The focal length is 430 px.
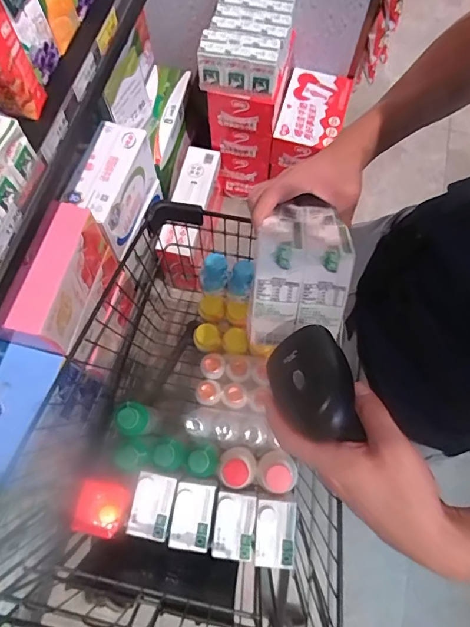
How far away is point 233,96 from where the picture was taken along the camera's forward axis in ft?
3.79

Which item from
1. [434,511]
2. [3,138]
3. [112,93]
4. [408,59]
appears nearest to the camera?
[434,511]

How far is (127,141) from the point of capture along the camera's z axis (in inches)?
41.03

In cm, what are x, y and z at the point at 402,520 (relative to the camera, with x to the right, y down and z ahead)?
(11.1, 13.6, 28.7)

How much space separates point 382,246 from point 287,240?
177mm

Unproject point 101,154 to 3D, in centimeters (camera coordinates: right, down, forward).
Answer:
(-31.6, -37.7, 103.0)

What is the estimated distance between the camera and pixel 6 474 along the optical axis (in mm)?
807

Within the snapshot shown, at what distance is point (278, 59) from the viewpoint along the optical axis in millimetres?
1061

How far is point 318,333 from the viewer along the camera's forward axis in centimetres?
35.2

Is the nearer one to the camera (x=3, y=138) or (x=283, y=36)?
(x=3, y=138)

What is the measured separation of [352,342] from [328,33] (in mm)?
1074

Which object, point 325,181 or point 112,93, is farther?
point 112,93

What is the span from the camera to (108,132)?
1056 mm

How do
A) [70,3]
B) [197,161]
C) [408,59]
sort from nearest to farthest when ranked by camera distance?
[70,3] → [197,161] → [408,59]

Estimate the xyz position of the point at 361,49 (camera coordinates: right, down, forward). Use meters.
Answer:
(0.368, -0.766, 1.261)

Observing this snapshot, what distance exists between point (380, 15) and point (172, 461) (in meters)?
1.22

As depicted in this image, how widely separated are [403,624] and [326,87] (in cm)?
154.3

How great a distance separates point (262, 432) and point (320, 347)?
45.0cm

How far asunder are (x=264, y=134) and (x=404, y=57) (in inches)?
54.06

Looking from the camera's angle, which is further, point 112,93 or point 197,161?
point 197,161

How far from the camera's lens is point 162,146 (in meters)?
1.25

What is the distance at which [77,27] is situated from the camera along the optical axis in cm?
86.7

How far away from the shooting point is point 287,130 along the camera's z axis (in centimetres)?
127.1
